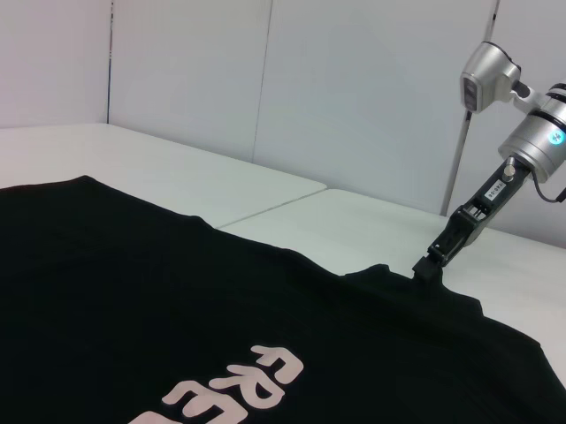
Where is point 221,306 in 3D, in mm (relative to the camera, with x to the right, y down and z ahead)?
(-49, 81, 479)

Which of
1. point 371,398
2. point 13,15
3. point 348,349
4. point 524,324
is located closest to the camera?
point 371,398

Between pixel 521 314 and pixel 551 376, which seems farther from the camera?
pixel 521 314

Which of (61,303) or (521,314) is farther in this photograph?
(521,314)

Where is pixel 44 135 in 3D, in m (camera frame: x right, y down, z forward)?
(-0.429, -0.148, 1.005)

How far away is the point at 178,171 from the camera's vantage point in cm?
90.5

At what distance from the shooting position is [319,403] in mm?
372

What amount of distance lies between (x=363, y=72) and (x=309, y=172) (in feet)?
0.66

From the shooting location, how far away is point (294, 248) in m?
0.65

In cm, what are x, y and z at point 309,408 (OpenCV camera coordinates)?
(2.2, 13.1, 36.5)

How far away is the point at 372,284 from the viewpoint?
0.56 m

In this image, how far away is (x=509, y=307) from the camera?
571 millimetres

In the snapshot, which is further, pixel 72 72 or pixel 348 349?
pixel 72 72

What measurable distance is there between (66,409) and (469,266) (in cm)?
50.6

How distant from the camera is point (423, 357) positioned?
1.447ft

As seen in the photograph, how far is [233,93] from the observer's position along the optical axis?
1.03 m

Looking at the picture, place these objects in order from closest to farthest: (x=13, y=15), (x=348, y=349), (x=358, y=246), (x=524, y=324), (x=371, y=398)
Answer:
(x=371, y=398) → (x=348, y=349) → (x=524, y=324) → (x=358, y=246) → (x=13, y=15)

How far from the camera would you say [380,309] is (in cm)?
50.5

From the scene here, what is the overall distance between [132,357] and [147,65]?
0.85 metres

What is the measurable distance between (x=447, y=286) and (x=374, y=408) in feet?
0.88

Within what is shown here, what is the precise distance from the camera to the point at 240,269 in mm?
559

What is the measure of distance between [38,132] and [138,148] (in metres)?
0.19

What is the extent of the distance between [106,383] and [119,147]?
71.1 centimetres
